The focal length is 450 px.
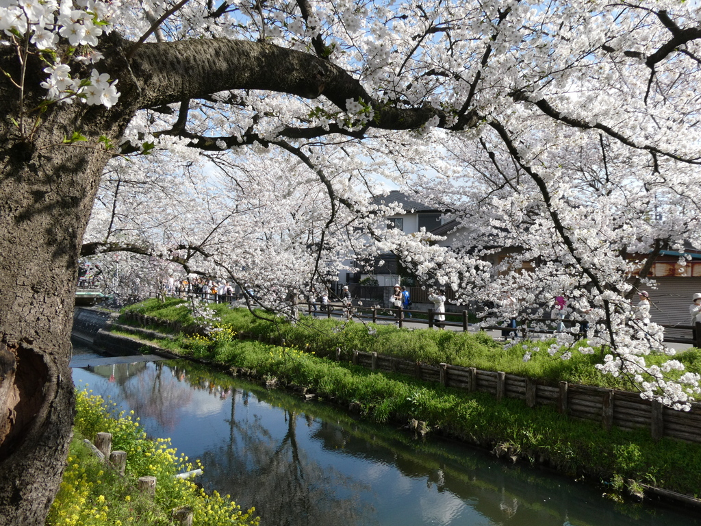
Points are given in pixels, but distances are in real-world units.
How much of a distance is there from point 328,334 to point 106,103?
28.6ft

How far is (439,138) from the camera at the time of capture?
5801 mm

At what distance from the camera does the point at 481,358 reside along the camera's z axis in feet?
32.3

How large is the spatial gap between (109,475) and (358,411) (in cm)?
641

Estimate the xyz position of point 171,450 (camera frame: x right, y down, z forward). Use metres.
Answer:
(-2.46, 2.57, 6.15)

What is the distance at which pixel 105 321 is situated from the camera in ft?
76.7

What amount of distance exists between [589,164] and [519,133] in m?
7.04

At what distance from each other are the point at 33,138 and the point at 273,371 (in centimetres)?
1194

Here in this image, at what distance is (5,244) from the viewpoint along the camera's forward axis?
5.19 ft

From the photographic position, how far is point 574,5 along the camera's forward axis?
3.77 meters

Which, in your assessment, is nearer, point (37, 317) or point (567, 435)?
point (37, 317)

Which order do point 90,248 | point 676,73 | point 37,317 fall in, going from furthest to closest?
1. point 676,73
2. point 90,248
3. point 37,317

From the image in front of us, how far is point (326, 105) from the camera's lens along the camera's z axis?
4.51 meters

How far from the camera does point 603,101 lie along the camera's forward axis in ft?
18.5

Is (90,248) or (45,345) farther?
(90,248)

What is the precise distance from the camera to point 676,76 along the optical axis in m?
8.05

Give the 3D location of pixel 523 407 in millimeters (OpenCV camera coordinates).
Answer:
(3296, 2761, 8547)

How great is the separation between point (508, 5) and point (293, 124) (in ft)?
10.7

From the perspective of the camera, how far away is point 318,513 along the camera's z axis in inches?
265

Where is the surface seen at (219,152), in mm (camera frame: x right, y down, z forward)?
(-1775, -1497, 6070)

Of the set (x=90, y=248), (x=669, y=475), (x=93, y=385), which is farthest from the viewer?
(x=93, y=385)

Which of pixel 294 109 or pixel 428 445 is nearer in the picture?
pixel 294 109

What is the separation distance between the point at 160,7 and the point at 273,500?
266 inches
